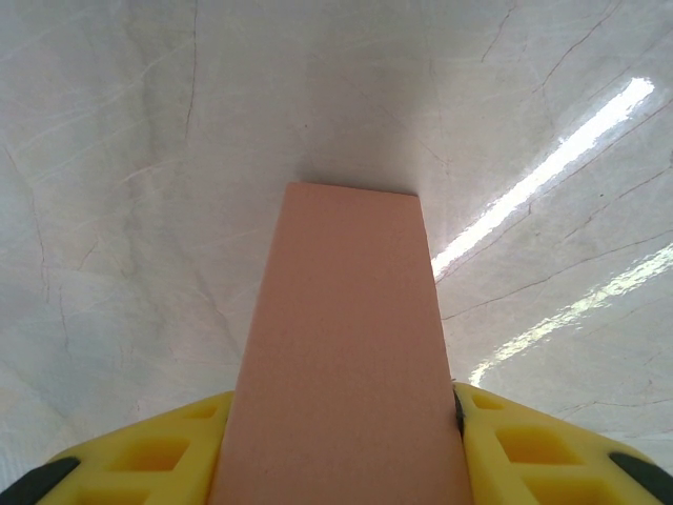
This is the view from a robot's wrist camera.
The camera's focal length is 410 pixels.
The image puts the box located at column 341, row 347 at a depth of 3.2 inches.
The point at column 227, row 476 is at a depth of 2.5 inches.
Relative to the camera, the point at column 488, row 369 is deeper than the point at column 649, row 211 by 2.4 inches.
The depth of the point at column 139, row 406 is 10.5 inches.
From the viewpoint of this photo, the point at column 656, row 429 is 7.3 inches away.
